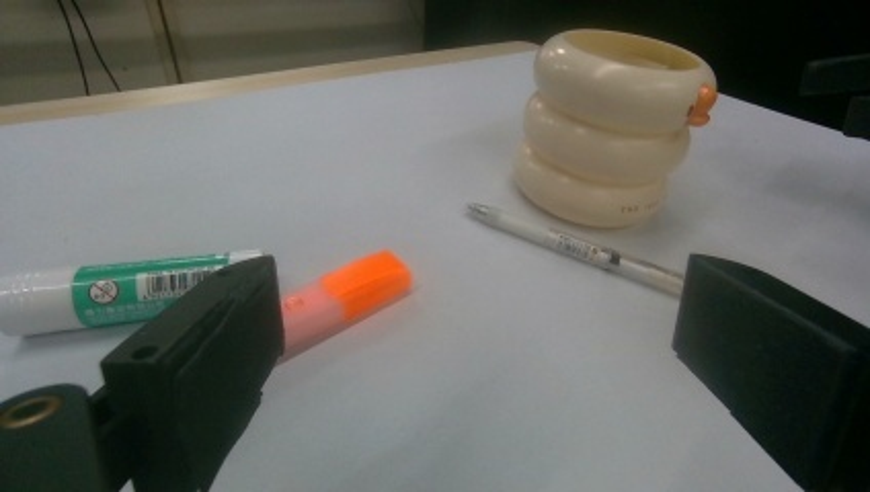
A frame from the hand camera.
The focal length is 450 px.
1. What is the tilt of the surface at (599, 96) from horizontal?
Around 84°
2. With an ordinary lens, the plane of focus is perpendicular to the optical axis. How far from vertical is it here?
Around 39°
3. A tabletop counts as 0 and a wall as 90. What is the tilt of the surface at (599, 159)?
Around 85°
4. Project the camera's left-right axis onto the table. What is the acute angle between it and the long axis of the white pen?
Around 27°
